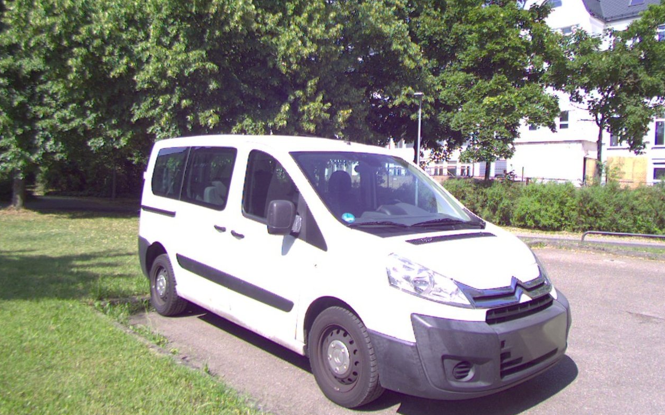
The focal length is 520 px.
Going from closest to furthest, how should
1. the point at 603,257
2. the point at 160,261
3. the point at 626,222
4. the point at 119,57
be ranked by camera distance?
the point at 160,261 < the point at 603,257 < the point at 119,57 < the point at 626,222

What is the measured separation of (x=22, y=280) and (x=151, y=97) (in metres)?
6.82

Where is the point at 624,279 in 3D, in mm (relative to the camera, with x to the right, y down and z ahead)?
(4597, 1092, 8215)

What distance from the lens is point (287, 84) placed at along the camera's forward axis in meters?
14.3

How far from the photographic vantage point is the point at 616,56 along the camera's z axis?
636 inches

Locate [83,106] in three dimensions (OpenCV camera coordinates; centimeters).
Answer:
(-672, -263, 1408)

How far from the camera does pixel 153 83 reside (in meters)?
11.7

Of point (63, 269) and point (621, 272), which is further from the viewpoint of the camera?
point (621, 272)

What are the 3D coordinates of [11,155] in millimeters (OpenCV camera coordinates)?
(-9236, -1465, 15103)

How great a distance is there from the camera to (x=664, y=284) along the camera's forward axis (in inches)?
311

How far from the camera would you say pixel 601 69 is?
51.9ft

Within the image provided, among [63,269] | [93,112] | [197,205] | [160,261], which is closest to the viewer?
[197,205]

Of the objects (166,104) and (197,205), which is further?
(166,104)

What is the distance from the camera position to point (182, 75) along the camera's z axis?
11.7 m

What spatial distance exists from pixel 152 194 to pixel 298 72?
737cm

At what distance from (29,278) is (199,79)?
6556 millimetres

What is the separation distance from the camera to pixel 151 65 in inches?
449

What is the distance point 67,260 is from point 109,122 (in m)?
6.11

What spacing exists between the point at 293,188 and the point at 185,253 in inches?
67.3

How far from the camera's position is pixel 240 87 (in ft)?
41.5

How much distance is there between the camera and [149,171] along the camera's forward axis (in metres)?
6.29

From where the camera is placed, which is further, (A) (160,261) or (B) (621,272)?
(B) (621,272)

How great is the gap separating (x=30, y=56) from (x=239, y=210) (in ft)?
45.1
